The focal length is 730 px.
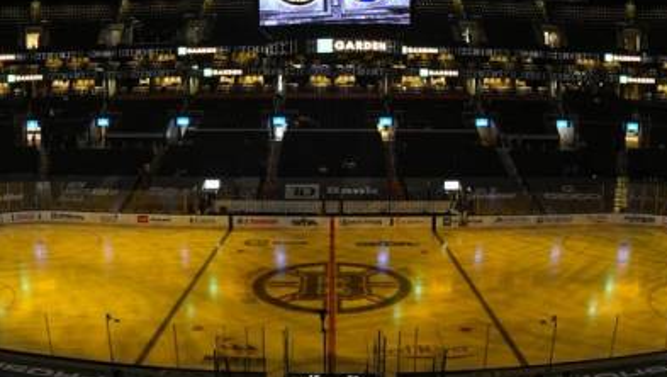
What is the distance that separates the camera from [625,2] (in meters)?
67.4

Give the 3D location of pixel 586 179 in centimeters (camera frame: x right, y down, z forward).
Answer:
(1580, -62, 4600)

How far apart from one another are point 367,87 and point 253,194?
20.1 m

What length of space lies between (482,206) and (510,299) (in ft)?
52.1

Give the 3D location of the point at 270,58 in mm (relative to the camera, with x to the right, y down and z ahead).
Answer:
(-5324, -11002, 61515)

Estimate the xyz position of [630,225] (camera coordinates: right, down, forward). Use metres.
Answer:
(17.34, 2.10, 43.15)

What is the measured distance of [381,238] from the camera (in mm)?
39832

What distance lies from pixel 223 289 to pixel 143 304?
344 centimetres

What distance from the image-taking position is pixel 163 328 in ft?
82.8

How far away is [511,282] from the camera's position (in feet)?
102

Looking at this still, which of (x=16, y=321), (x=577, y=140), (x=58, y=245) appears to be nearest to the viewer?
(x=16, y=321)

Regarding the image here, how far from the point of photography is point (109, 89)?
62434 millimetres

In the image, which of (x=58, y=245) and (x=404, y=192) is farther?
(x=404, y=192)

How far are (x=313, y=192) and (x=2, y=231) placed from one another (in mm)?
17945

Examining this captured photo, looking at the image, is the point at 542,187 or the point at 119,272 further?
the point at 542,187

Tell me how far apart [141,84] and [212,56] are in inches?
281

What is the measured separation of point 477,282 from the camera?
102ft

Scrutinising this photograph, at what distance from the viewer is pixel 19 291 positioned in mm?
29549

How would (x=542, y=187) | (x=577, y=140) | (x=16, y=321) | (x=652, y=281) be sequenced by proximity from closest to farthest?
(x=16, y=321)
(x=652, y=281)
(x=542, y=187)
(x=577, y=140)

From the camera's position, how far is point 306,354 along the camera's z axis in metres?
23.2

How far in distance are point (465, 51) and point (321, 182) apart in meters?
22.9

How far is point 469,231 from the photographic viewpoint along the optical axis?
42.0 meters

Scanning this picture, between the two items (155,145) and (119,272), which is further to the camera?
(155,145)
